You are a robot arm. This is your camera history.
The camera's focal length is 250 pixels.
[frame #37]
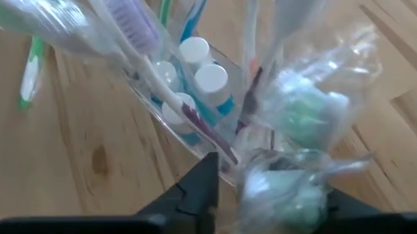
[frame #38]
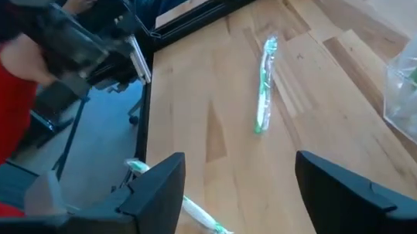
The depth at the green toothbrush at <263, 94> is 14in.
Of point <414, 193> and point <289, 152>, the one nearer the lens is point <414, 193>.
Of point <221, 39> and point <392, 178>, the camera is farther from point <221, 39>.
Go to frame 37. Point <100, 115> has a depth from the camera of 11in.
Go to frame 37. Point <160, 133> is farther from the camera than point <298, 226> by 8in.
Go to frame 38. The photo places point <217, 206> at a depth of 11in.
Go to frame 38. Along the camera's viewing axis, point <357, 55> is 13in out.
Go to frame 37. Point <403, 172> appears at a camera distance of 8in.
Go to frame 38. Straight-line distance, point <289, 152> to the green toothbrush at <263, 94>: 4in.
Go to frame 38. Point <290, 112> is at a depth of 13in.
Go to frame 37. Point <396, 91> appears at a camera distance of 9in.
